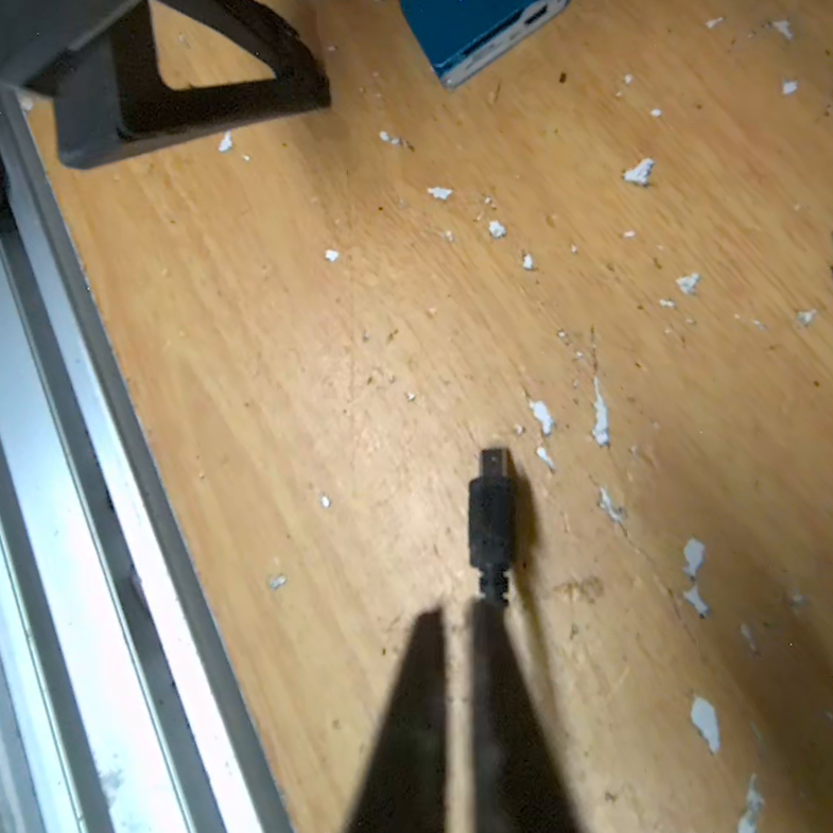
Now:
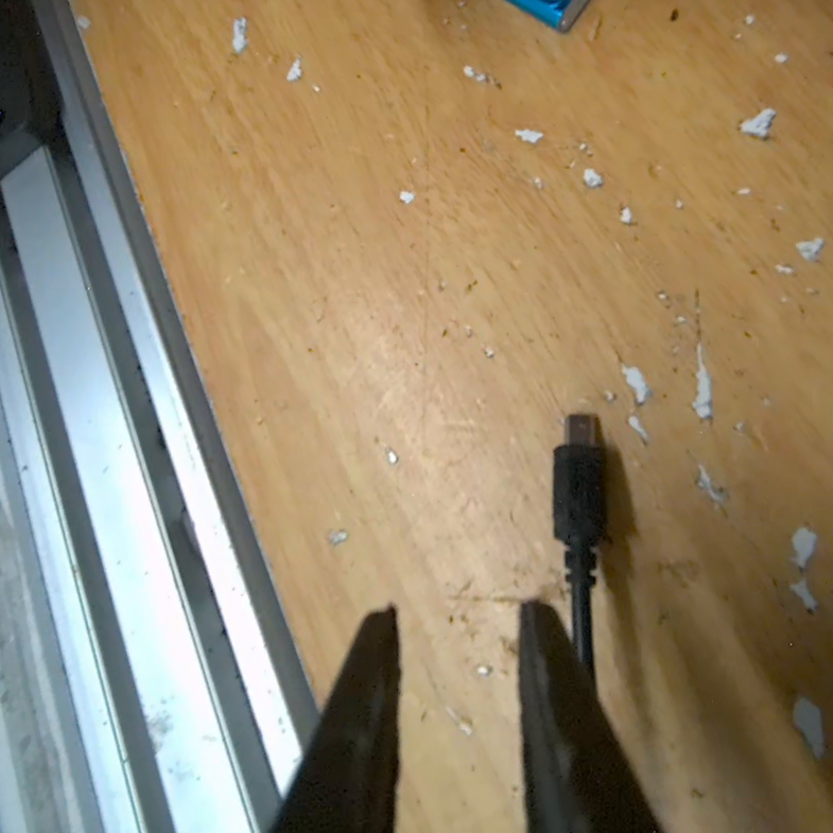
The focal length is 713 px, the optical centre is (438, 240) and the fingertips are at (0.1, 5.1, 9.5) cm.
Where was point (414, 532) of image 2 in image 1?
[347, 571]
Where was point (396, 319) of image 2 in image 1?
[325, 370]
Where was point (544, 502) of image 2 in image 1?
[462, 532]
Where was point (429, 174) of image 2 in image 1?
[351, 233]
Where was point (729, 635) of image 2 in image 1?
[632, 644]
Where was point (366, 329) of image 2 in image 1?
[298, 381]
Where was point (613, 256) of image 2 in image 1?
[518, 299]
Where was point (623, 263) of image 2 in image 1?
[526, 306]
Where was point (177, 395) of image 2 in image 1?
[123, 456]
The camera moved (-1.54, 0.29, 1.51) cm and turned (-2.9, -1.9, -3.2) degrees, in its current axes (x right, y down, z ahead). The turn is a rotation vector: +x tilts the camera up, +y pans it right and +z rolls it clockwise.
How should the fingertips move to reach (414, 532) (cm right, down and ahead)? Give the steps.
In image 1: (347, 571)
Lens distortion: small
Corrected for the turn = (347, 571) rotated by (2.9, 1.9, 3.2) degrees = (356, 522)
Disparity in x = 356 - 414 = -58 px
Pixels from centre = 356 - 438 = -82 px
Depth = (focal length · move right - pixels from centre · move ahead) / disparity = (713 · (-1.54) - (-82) · 1.51) / (-58) = (-1098.02 - (-123.82)) / (-58) = -974.2 / (-58) = 16.8 cm
Right of the camera ≈ -0.6 cm
Down from the camera ≈ 6.4 cm
Offset = (right, down, depth) - fingertips = (-0.6, 6.4, 16.8) - (0.1, 5.1, 9.5) = (-0.7, 1.3, 7.3) cm
Between the fingers? no
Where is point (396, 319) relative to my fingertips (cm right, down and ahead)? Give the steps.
In image 1: (325, 370)
Lens distortion: small
Corrected for the turn = (325, 370) rotated by (2.9, 1.9, 3.2) degrees = (344, 327)
Disparity in x = 344 - 396 = -52 px
Pixels from centre = 344 - 438 = -94 px
Depth = (focal length · move right - pixels from centre · move ahead) / disparity = (713 · (-1.54) - (-94) · 1.51) / (-52) = (-1098.02 - (-141.94)) / (-52) = -956.08 / (-52) = 18.4 cm
Right of the camera = (x - centre x) · depth / focal length = (396 - 438) · 18.4 / 713 = -1.1 cm
Down from the camera = (y - centre y) · depth / focal length = (319 - 240) · 18.4 / 713 = 2.0 cm
Offset = (right, down, depth) - fingertips = (-1.1, 2.0, 18.4) - (0.1, 5.1, 9.5) = (-1.2, -3.1, 8.9) cm
Between the fingers? no
